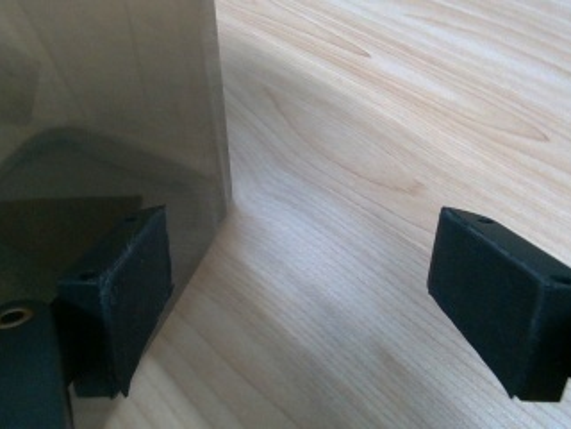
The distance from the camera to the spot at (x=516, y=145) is 18 cm.
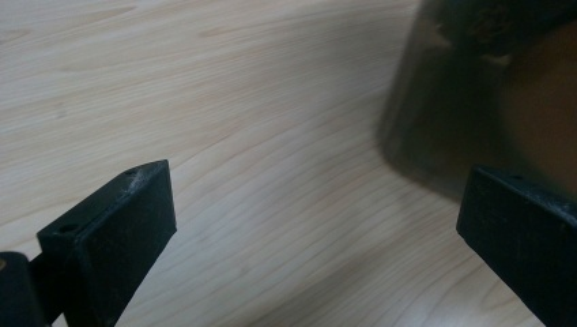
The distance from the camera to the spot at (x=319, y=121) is 18 cm.
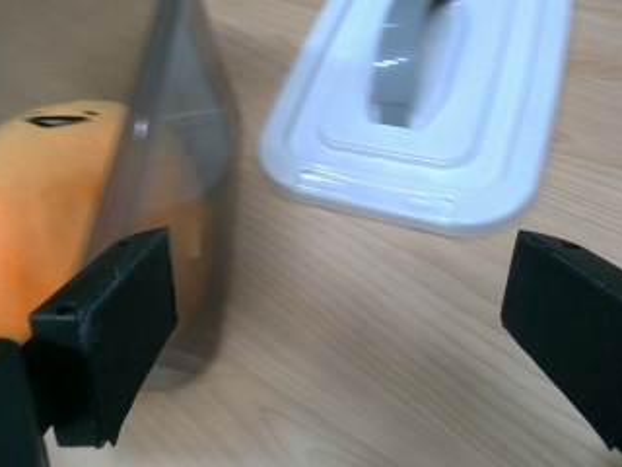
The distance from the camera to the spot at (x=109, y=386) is 7 cm.
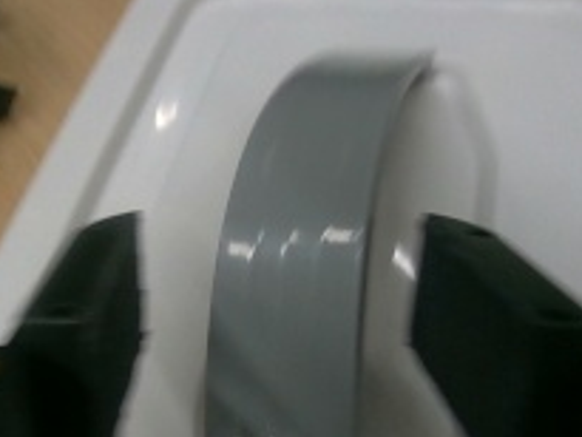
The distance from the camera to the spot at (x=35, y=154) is 34 cm.
